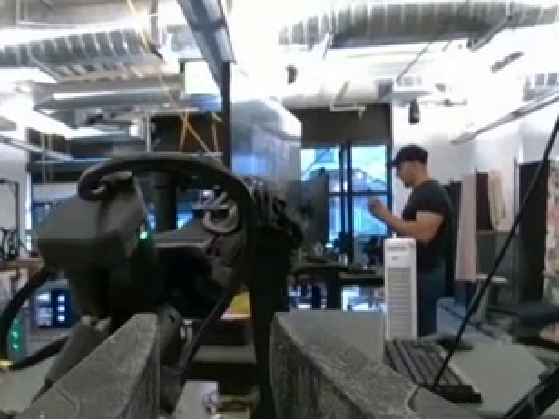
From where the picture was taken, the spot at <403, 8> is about 398.9cm away.
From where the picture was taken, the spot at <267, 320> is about 68.6cm away.
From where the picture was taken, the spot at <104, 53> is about 424.5cm away.
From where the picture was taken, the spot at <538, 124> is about 550.0cm away.
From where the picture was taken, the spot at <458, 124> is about 577.4cm away.
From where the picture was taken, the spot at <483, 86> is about 558.8cm away.
